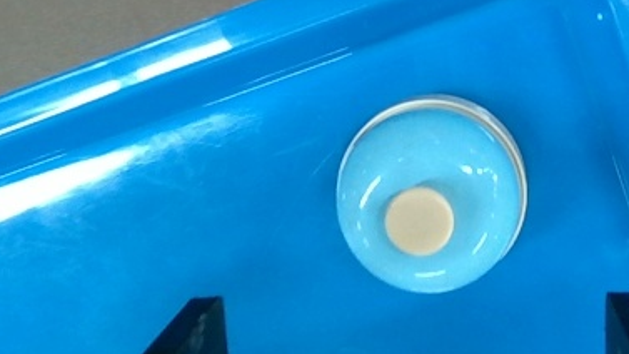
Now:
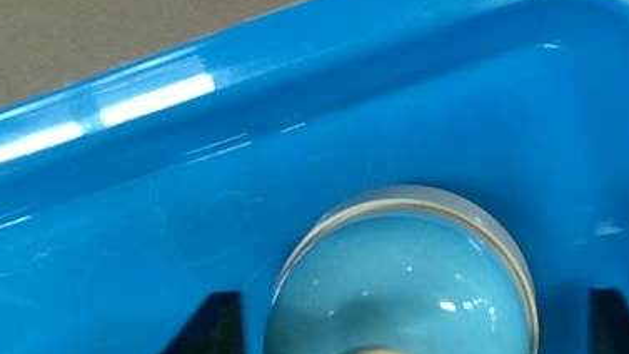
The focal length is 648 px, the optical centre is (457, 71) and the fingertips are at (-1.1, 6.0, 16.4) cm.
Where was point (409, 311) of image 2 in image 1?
[438, 168]
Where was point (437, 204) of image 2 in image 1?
[456, 104]
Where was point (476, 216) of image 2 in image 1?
[484, 114]
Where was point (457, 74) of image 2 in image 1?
[468, 16]
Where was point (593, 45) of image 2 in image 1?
out of view
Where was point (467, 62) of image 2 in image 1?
[476, 7]
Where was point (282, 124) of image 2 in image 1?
[337, 53]
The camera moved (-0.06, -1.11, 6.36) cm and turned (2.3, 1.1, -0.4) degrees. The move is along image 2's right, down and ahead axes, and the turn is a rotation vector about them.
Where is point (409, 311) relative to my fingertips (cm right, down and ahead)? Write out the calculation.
Match in image 1: (438, 168)
Lens distortion: small
With the camera's turn undone = (438, 168) rotated by (-2.3, -1.1, 0.4) degrees = (425, 195)
Disparity in y = 195 − 311 = -116 px
Pixels from centre = 195 − 71 = 124 px
Depth = (focal length × move down − pixels from centre × move ahead) / disparity = (648 × (-1.11) − 124 × 6.36) / (-116) = (-719.28 − 788.64) / (-116) = -1507.92 / (-116) = 13.0 cm
Right of the camera = (x − centre x) × depth / focal length = (409 − 457) × 13.0 / 648 = -1.0 cm
Down from the camera = (y − centre y) × depth / focal length = (311 − 71) × 13.0 / 648 = 4.8 cm
From the fingertips = (right, down, depth) − fingertips = (-1.0, 4.8, 13.0) − (-1.1, 6.0, 16.4) = (0.1, -1.2, -3.4) cm
Would closing now pinch that exact spot? maybe
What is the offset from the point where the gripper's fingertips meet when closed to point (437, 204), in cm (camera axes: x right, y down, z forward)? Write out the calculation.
Match in image 1: (456, 104)
Lens distortion: small
With the camera's turn undone = (456, 104) rotated by (-2.3, -1.1, 0.4) degrees = (443, 130)
Disparity in y = 130 − 204 = -74 px
Pixels from centre = 130 − 71 = 59 px
Depth = (focal length × move down − pixels from centre × move ahead) / disparity = (648 × (-1.11) − 59 × 6.36) / (-74) = (-719.28 − 375.24) / (-74) = -1094.52 / (-74) = 14.8 cm
Right of the camera = (x − centre x) × depth / focal length = (437 − 457) × 14.8 / 648 = -0.5 cm
Down from the camera = (y − centre y) × depth / focal length = (204 − 71) × 14.8 / 648 = 3.0 cm
From the fingertips = (right, down, depth) − fingertips = (-0.5, 3.0, 14.8) − (-1.1, 6.0, 16.4) = (0.6, -3.0, -1.6) cm
Would closing now pinch that exact spot? no
